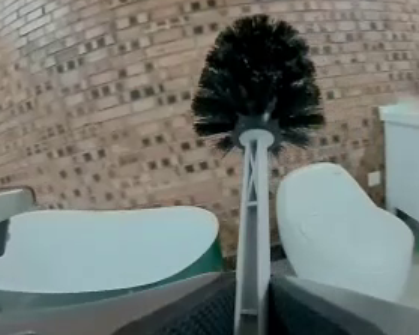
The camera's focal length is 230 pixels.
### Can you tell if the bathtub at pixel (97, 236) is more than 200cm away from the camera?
nope

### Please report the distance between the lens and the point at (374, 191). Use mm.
around 1236mm

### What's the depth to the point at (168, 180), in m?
around 1.290m

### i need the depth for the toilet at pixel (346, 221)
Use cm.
around 82.0cm

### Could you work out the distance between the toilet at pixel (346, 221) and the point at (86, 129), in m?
around 1.392m

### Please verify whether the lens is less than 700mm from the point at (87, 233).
nope

